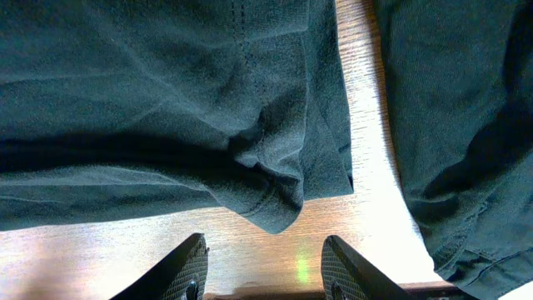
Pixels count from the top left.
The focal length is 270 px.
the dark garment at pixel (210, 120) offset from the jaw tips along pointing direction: 6 cm
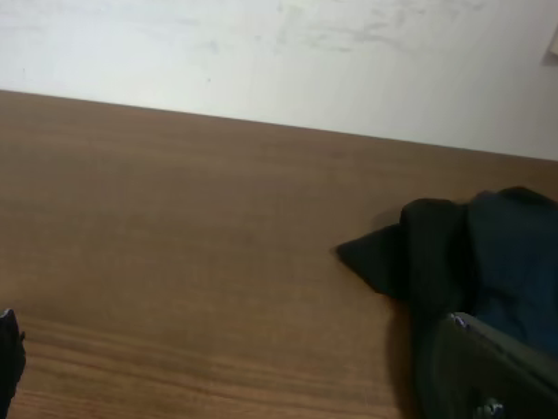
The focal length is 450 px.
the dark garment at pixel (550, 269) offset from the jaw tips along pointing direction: 18 cm
